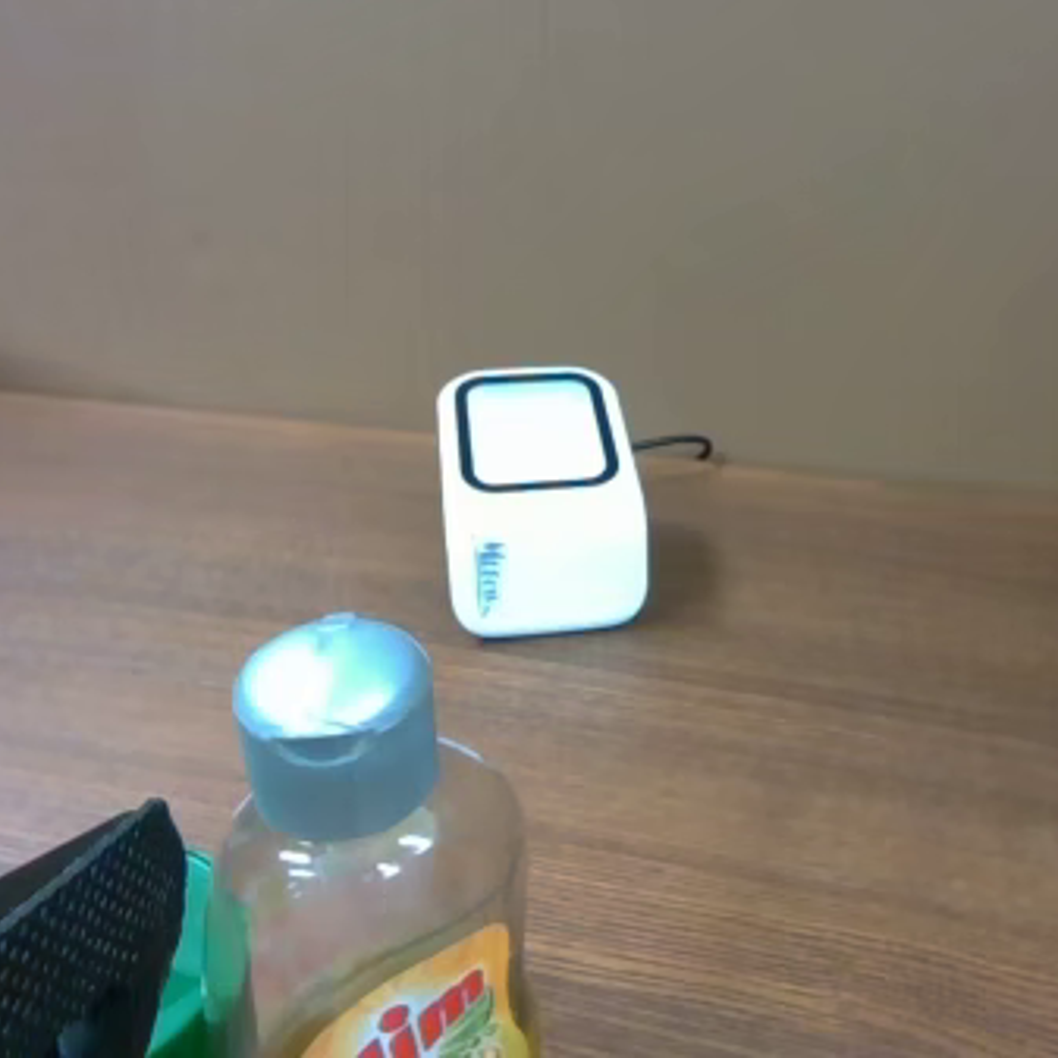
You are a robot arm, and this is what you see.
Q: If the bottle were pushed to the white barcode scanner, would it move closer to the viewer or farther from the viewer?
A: farther
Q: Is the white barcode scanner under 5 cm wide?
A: nope
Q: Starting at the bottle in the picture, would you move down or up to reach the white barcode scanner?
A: up
